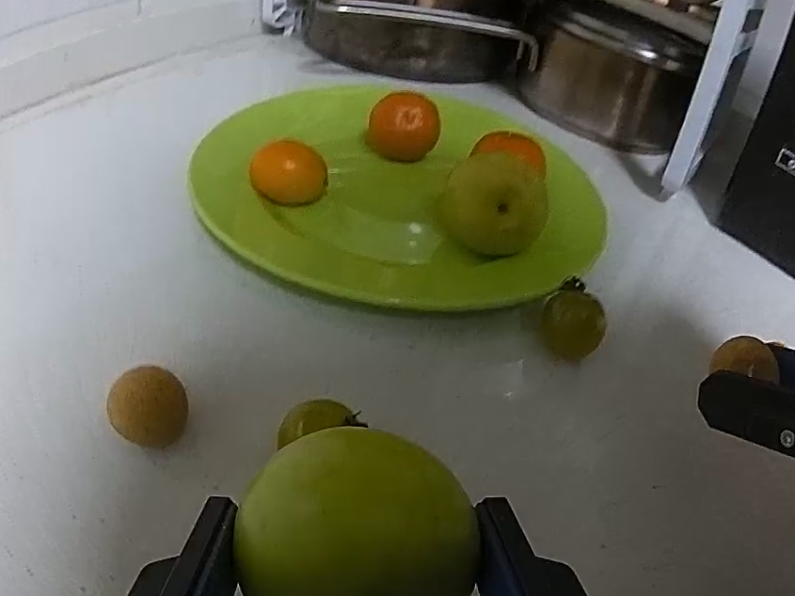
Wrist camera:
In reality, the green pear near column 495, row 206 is 0.048 m wide.
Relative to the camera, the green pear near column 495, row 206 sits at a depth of 0.242 m.
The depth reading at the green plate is 0.266 m.
